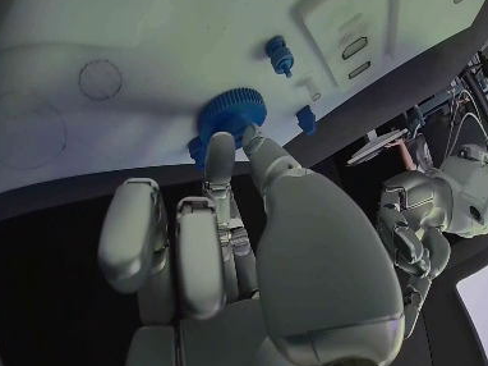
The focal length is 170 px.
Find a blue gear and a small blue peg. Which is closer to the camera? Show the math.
Blue gear: at (231, 119), depth ~ 12.5 cm
Small blue peg: at (277, 49), depth ~ 8.9 cm
Comparison: 8.9 < 12.5
Closer to the camera: small blue peg
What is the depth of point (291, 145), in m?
0.310
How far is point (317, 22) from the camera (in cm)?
7.7
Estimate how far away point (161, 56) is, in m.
0.066
